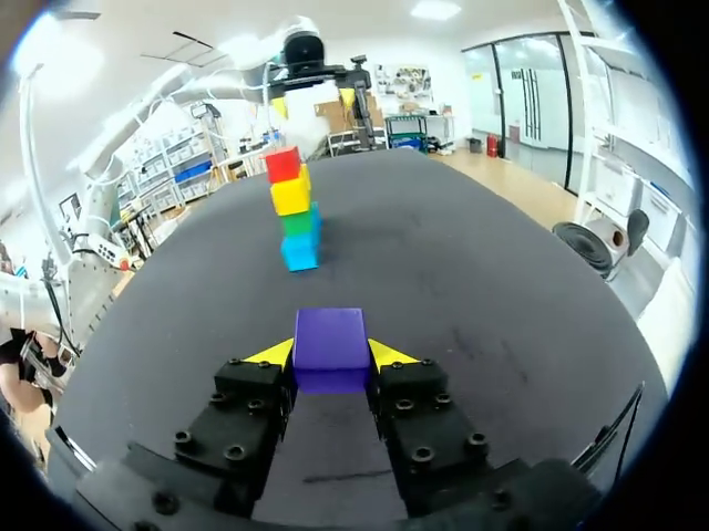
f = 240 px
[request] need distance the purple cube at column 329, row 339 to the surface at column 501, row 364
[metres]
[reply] 0.121 m
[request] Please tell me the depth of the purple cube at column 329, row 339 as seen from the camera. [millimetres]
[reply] 97 mm
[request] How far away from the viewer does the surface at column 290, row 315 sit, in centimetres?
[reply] 19.4 cm
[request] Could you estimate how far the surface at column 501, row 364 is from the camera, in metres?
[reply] 0.117 m
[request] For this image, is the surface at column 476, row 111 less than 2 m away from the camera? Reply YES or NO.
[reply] NO
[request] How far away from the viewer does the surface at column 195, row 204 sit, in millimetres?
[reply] 3730 mm
